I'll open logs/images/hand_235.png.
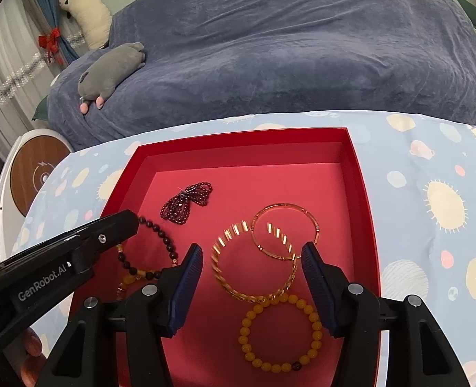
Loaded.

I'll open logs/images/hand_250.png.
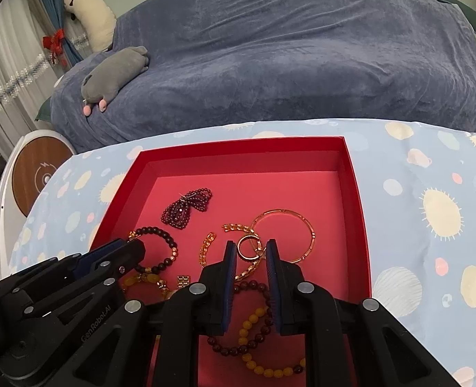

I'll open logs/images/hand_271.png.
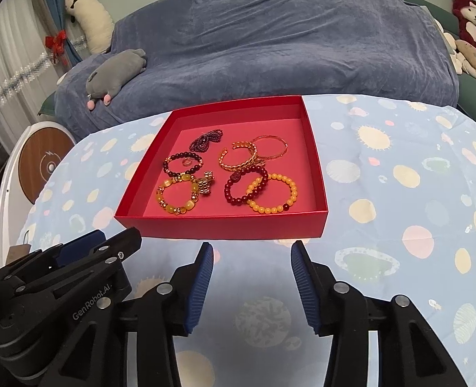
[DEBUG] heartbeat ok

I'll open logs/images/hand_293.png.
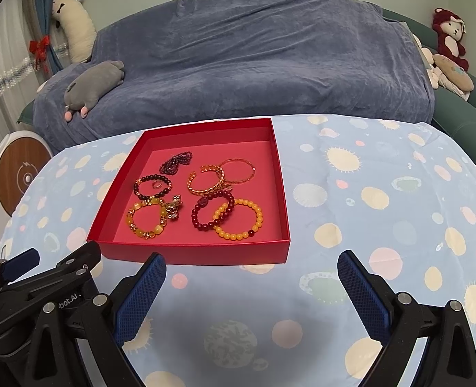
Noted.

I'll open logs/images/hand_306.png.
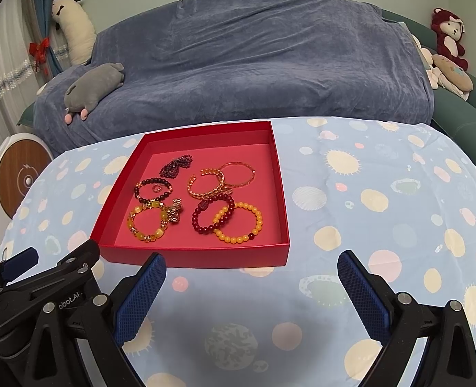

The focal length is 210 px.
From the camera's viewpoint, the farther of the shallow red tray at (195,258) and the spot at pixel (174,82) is the spot at pixel (174,82).
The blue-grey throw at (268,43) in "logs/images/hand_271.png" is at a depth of 89.4 centimeters.
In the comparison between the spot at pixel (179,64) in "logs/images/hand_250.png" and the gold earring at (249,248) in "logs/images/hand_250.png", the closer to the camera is the gold earring at (249,248) in "logs/images/hand_250.png".
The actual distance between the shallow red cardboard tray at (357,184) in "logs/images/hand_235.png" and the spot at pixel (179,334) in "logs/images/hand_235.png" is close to 19.2 centimeters.
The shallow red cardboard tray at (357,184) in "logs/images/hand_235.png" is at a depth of 14.9 centimeters.
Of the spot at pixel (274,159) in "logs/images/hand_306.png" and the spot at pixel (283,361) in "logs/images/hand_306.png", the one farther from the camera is the spot at pixel (274,159) in "logs/images/hand_306.png".
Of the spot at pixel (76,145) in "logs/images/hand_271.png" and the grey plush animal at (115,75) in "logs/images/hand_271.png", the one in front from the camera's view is the spot at pixel (76,145) in "logs/images/hand_271.png".
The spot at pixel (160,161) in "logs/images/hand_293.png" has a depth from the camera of 37.4 centimeters.
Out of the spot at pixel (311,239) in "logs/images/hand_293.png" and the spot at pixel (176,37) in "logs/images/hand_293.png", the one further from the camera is the spot at pixel (176,37) in "logs/images/hand_293.png".
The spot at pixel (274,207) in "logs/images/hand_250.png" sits 21.1 centimeters from the camera.
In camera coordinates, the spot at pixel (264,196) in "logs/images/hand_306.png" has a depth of 29.7 centimeters.
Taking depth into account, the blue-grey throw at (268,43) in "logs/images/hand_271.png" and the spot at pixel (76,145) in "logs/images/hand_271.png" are 98.3 centimeters apart.
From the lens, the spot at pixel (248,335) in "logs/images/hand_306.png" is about 17.5 centimeters away.
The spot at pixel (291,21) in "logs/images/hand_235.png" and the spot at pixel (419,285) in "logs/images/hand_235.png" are 102.2 centimeters apart.
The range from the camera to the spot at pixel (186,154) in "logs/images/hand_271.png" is 34.5 centimeters.
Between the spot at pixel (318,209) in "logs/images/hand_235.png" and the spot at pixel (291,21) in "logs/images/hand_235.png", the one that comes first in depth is the spot at pixel (318,209) in "logs/images/hand_235.png".
